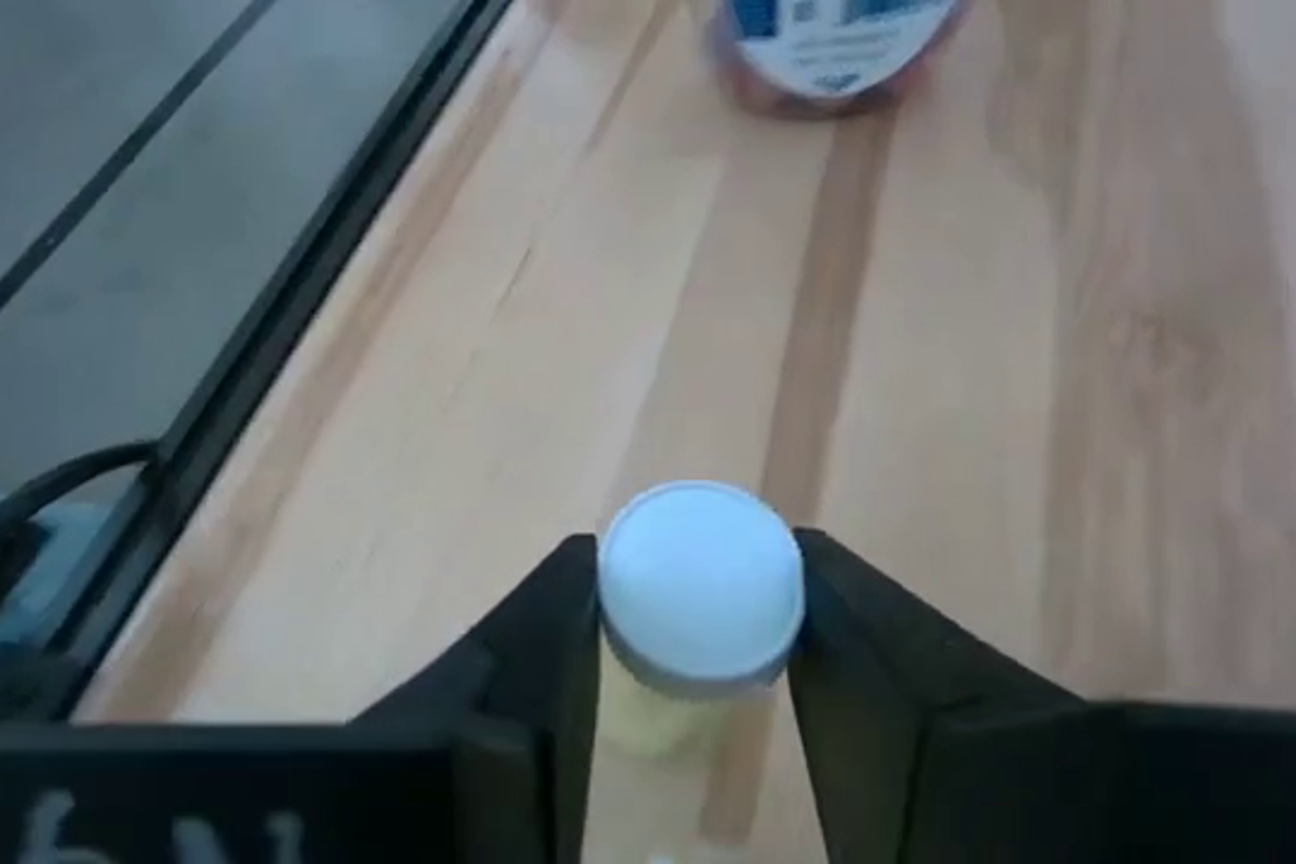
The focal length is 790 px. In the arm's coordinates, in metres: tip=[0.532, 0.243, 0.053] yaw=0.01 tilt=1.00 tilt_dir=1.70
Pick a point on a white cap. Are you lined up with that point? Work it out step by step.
White cap: at (699, 548)
Where the gripper would land if it went straight down: (680, 571)
Gap right in the image: about 0.004 m
Gap up in the image: about -0.004 m
Image right, in the arm's axes = (cos(yaw), sin(yaw)) = (cos(0.01), sin(0.01)) = (1.000, 0.010)
Image up, in the arm's axes = (-sin(yaw), cos(yaw)) = (-0.010, 1.000)
Move = gap right * image right + gap up * image up = 0.004 * (1.000, 0.010) + (-0.004) * (-0.010, 1.000) = (0.004, -0.004) m
Goal = tip + move = (0.532, 0.243) + (0.004, -0.004) = (0.536, 0.239) m
Distance to move = sqrt(0.004^2 + (-0.004)^2) = 0.006 m
Lined up (within 0.02 m)? 0.006 < 0.02, so yes
